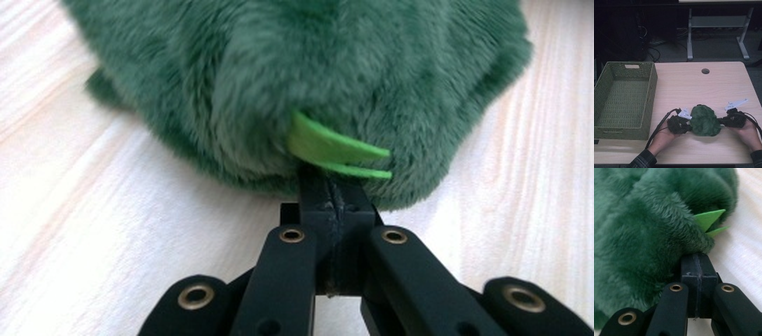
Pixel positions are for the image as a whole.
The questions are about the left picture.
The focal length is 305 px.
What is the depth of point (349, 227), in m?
0.077
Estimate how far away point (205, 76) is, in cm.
7.7
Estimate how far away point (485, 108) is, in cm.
9.6
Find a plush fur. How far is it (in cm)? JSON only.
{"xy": [308, 77], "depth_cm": 8.6}
